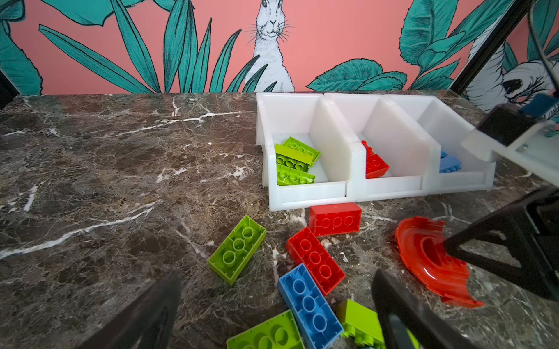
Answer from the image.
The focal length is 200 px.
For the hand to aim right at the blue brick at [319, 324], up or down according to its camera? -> Down
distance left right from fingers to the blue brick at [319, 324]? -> Right: 44 mm
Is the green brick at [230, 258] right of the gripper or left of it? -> Left
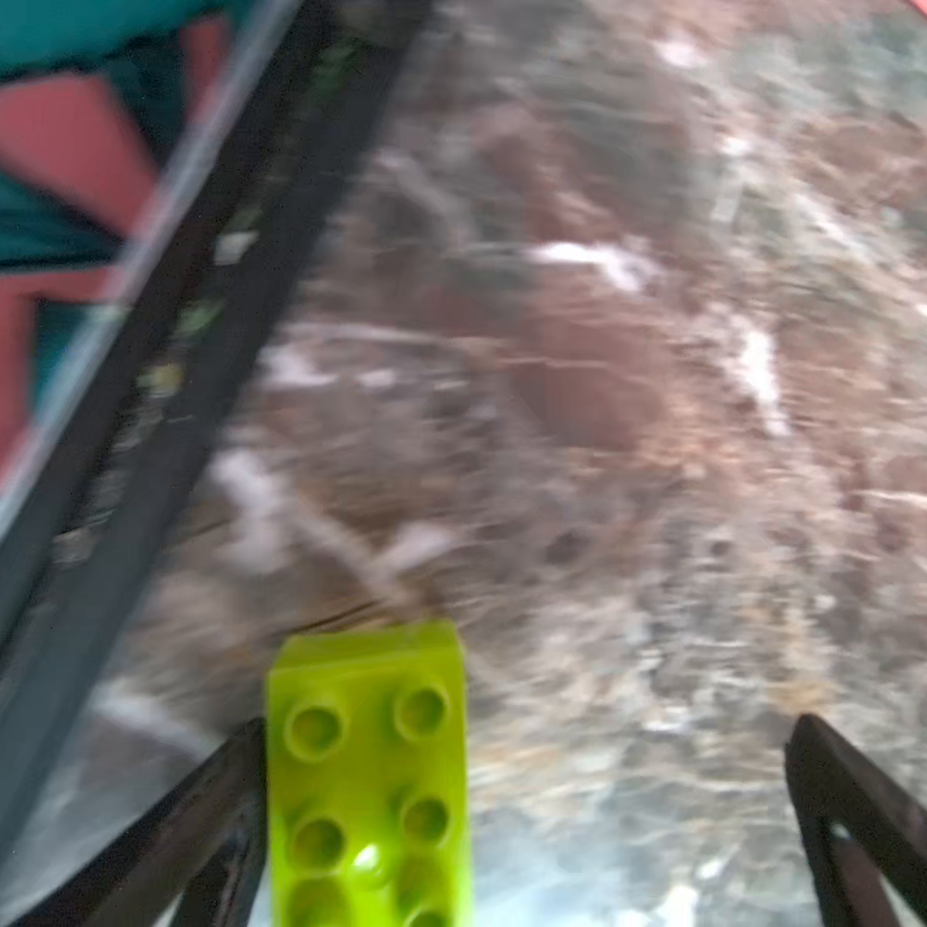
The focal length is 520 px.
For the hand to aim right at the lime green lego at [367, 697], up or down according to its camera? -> Up
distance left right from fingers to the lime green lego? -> Left: 26 mm
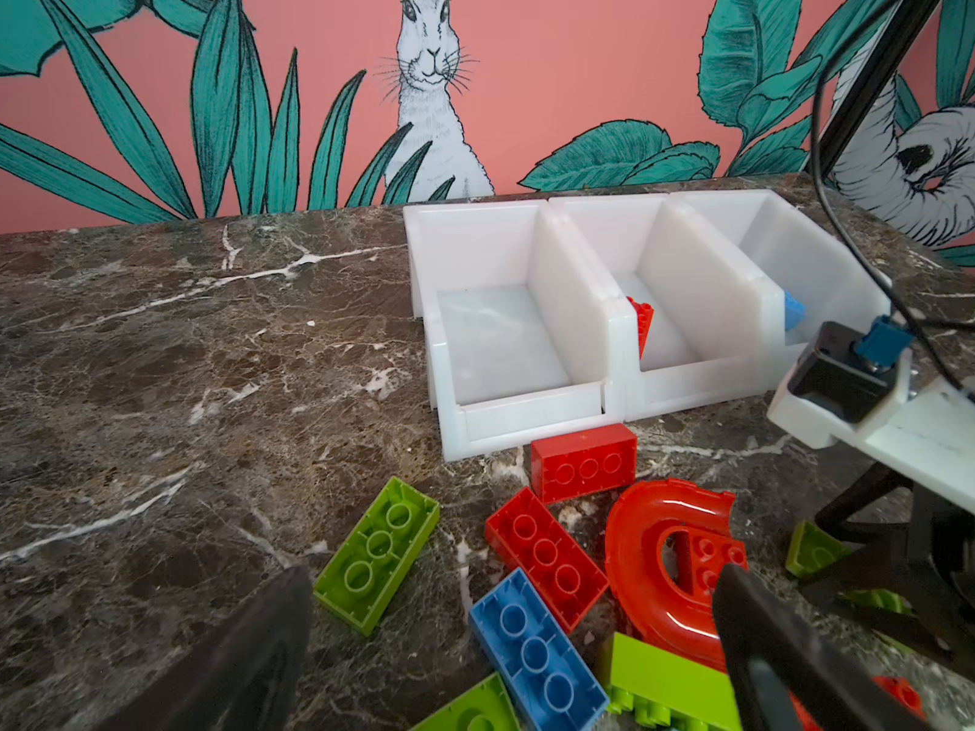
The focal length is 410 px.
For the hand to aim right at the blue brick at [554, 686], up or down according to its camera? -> Down
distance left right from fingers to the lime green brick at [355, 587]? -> Left: 74 mm
